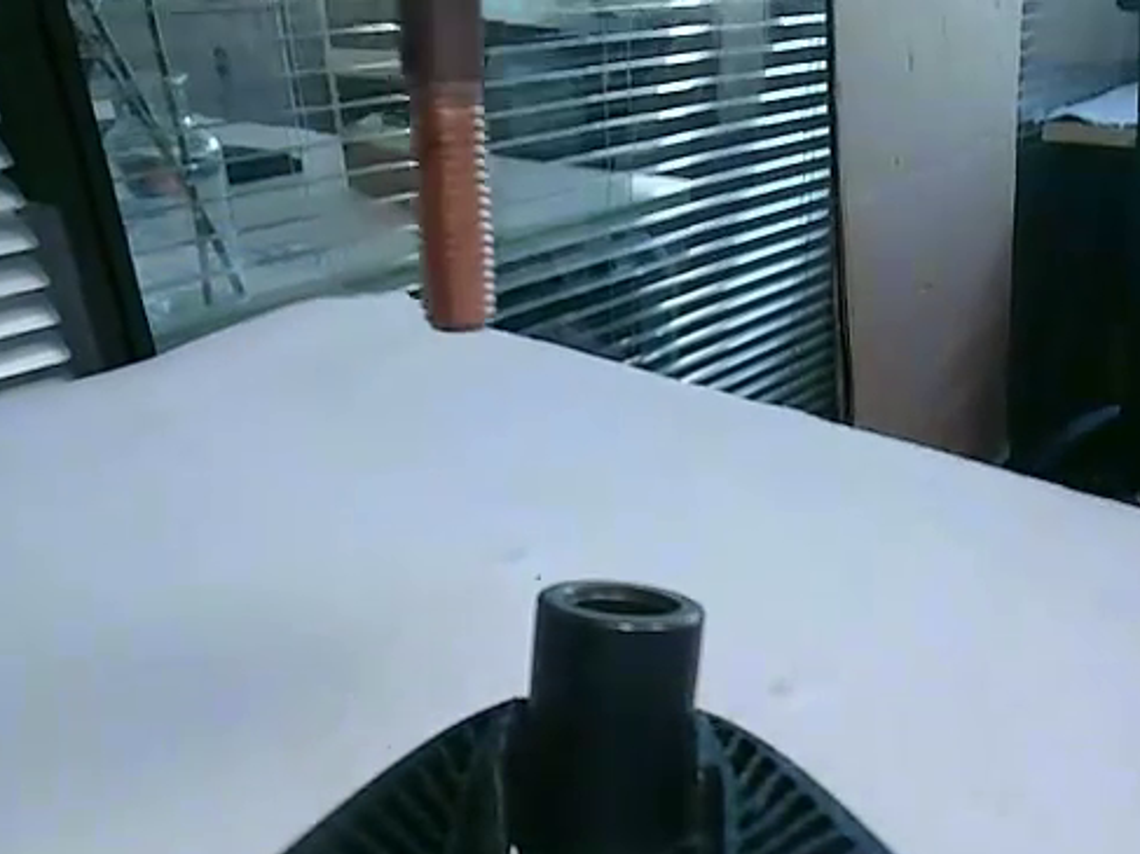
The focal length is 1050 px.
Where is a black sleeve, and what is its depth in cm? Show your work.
Position in the image: (612, 799)
Endpoints: (510, 751), (699, 763)
Size in pixels = sqrt((699 - 510)^2 + (763 - 751)^2) = 189 px
Real size ≈ 2.3 cm
Distance from the camera = focal length * real size / size in pixels = 1050 * 2.3 / 189 = 12.8 cm
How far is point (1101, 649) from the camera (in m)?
0.354
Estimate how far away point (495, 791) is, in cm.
12.1
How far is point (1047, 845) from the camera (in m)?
0.281
